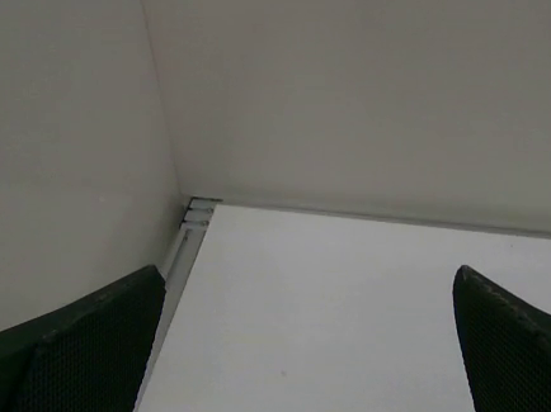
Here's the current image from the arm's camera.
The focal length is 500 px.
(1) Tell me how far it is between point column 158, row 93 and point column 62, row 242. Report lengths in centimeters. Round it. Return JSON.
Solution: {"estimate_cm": 27}
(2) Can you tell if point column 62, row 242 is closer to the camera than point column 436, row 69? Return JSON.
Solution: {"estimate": true}
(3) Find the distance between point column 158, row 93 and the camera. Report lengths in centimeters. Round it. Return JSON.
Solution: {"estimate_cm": 69}
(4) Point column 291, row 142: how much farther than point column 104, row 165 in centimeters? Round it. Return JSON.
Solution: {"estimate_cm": 15}
